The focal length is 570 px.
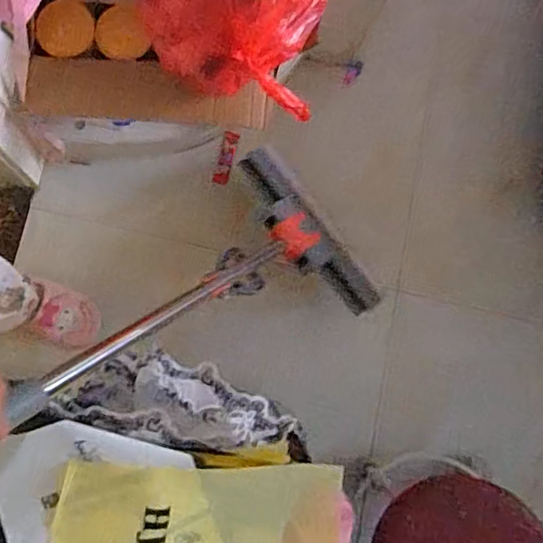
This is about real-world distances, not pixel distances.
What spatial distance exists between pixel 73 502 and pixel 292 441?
1.024 feet

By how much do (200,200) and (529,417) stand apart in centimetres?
80.9

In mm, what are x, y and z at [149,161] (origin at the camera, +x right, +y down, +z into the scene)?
(-275, -246, 1220)

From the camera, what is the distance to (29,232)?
1.173 metres

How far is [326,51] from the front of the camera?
1.338 meters

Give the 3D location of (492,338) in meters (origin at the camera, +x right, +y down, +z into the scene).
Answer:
(0.447, 0.135, 1.270)

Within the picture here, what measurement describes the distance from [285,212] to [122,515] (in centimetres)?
57.8

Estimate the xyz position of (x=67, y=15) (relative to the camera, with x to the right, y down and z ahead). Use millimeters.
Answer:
(-341, -428, 878)

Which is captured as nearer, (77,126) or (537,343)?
(77,126)

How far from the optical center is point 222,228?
48.61 inches

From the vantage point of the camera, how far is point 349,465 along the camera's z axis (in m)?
1.164

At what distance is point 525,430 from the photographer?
49.36 inches

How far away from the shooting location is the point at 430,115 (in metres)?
1.349

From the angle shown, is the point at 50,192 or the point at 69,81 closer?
the point at 69,81

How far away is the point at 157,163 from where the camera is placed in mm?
1221

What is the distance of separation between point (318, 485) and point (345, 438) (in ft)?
1.550

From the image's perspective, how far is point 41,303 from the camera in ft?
3.500

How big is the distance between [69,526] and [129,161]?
757mm

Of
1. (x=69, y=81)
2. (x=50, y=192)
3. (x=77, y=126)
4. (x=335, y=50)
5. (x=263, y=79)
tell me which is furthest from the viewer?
(x=335, y=50)

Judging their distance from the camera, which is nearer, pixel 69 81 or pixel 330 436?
pixel 69 81

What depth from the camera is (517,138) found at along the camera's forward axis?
1.273 m

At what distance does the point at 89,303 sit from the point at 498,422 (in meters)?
0.866

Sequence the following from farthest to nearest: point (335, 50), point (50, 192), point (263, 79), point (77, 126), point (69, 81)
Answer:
point (335, 50) → point (50, 192) → point (77, 126) → point (69, 81) → point (263, 79)
